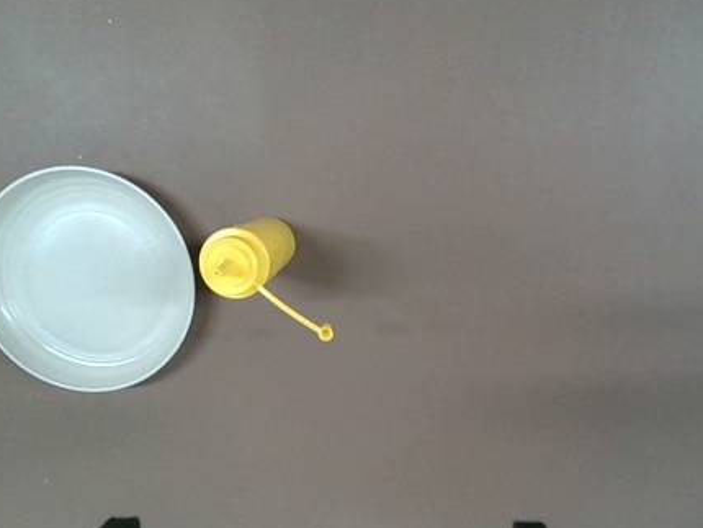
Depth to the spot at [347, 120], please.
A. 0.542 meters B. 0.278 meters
A
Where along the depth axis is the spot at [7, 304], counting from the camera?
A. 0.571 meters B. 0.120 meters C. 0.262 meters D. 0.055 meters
A
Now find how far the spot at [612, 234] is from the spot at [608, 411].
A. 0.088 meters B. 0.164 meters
B
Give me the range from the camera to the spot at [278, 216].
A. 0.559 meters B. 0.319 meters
A
